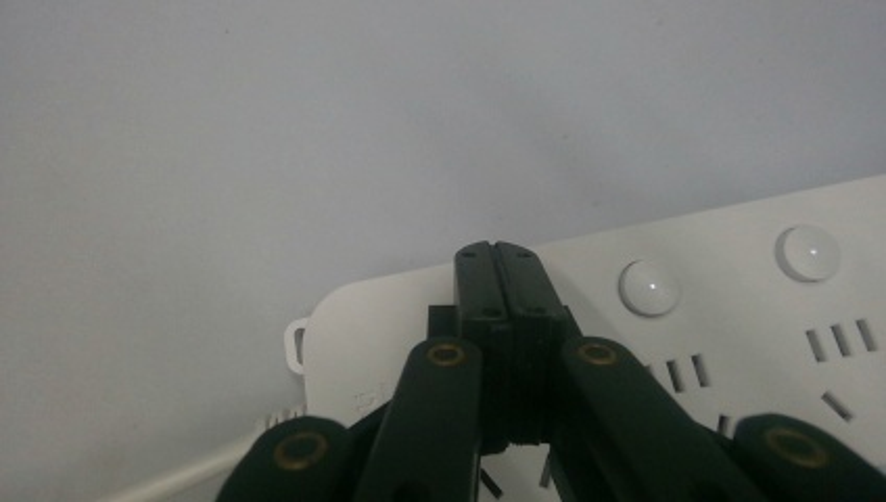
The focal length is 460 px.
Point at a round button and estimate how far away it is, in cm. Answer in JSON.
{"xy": [807, 247], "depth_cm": 11.3}
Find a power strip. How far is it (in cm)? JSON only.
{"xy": [736, 289], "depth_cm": 11.3}
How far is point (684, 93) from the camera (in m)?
0.161
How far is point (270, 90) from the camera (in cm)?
16.5
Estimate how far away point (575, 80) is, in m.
0.163
